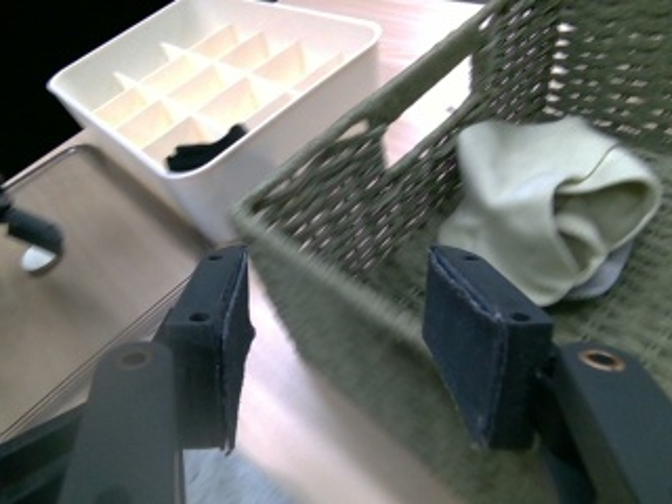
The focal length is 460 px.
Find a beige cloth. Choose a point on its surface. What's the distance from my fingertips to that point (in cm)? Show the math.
Where the fingertips would meet: at (333, 285), depth ≈ 11.2 cm
Beige cloth: at (559, 204), depth ≈ 22.0 cm
Forward = object depth - fingertip depth = 22.0 - 11.2 = 10.8 cm
Right of the fingertips ≈ 11.9 cm
Down from the fingertips ≈ -3.1 cm
Distance = √(forward² + right² + down²) = √(10.8² + 11.9² + (-3.1)²) = 16.4 cm
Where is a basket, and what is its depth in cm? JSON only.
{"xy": [618, 61], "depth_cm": 27.8}
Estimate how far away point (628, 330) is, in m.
0.221
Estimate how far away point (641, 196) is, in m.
0.206
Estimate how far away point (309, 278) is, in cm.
16.0
